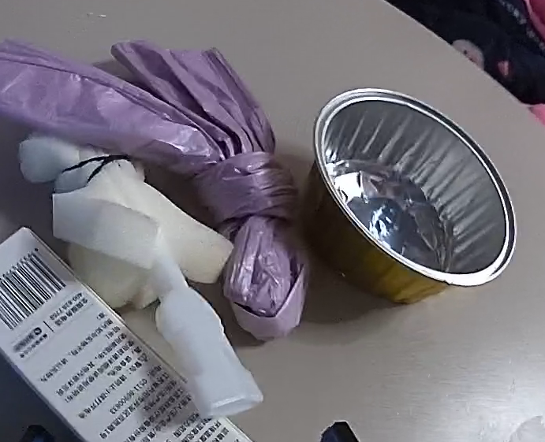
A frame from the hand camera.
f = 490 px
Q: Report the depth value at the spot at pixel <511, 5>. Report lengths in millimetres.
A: 411 mm
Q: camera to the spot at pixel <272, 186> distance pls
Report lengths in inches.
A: 6.0 in
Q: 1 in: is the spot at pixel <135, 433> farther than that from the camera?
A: yes
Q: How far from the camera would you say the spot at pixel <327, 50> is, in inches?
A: 10.5 in
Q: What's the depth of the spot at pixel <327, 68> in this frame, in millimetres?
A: 252 mm
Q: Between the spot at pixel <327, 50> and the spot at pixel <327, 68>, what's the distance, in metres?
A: 0.021 m
